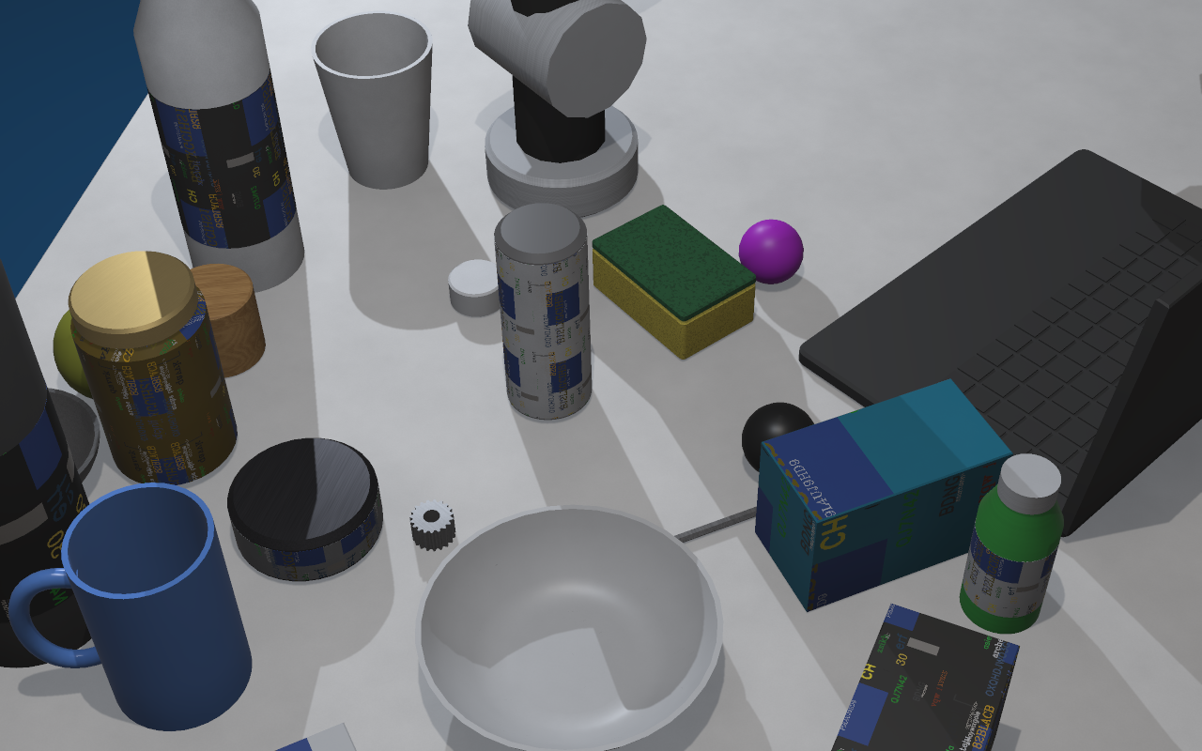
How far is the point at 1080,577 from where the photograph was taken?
91.8cm

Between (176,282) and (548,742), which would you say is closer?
(548,742)

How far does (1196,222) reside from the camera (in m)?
1.117

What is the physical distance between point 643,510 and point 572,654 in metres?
0.112

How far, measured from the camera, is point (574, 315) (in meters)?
0.956

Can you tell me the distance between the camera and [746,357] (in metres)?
1.049

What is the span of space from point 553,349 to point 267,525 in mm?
193

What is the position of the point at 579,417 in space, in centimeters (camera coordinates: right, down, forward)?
(-1.3, 2.6, 101.4)

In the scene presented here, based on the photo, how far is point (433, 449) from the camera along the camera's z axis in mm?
997

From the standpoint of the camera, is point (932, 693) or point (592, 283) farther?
point (592, 283)

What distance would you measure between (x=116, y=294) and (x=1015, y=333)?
21.49 inches

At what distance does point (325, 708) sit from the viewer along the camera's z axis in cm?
86.6

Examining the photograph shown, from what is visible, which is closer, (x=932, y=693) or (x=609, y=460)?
(x=932, y=693)

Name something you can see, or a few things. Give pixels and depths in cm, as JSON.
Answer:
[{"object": "laptop", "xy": [1048, 327], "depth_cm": 104.6}, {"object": "sponge", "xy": [673, 281], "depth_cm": 104.2}]

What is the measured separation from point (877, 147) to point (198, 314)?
52.8 centimetres

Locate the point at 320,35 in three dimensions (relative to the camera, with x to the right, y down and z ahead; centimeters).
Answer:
(-19.3, -23.5, 113.5)

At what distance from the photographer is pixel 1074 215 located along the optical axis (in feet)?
3.689

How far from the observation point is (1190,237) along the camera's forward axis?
1105 millimetres
